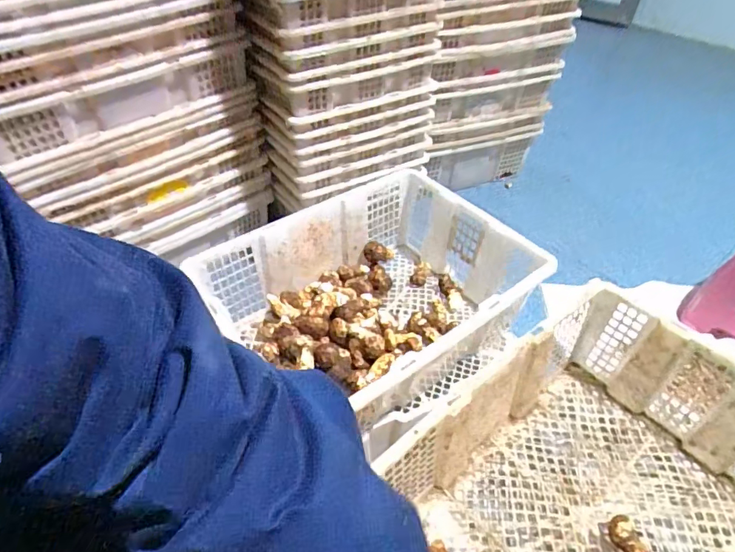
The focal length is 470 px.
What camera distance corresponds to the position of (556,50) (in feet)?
3.702

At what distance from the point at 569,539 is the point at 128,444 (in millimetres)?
542

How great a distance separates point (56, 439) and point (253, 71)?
93.0 centimetres

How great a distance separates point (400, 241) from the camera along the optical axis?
98.8 centimetres

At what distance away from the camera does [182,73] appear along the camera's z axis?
0.888 meters

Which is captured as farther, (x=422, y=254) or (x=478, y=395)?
(x=422, y=254)

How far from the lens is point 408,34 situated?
914mm

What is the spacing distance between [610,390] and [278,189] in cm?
81.0

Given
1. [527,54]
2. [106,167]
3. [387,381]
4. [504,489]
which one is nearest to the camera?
[387,381]

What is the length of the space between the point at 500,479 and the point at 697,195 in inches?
57.94

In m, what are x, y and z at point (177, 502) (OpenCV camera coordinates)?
(-0.100, 0.119, 0.250)

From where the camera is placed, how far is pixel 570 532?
1.883 ft

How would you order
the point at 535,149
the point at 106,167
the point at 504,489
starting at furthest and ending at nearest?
the point at 535,149
the point at 106,167
the point at 504,489

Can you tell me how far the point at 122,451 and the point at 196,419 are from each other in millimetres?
37

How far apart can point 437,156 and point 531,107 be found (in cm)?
27.6

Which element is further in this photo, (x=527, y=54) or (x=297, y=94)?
(x=527, y=54)

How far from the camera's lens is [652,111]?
1670 mm

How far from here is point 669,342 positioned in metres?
0.613

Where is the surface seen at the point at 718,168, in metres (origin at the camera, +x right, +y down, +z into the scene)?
(1.164, -0.356, 1.571)

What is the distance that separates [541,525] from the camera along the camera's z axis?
22.84 inches

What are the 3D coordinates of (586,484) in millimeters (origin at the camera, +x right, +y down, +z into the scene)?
(291, 277, 629)

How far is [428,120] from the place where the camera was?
107.0 cm

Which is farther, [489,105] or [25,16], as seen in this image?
[489,105]
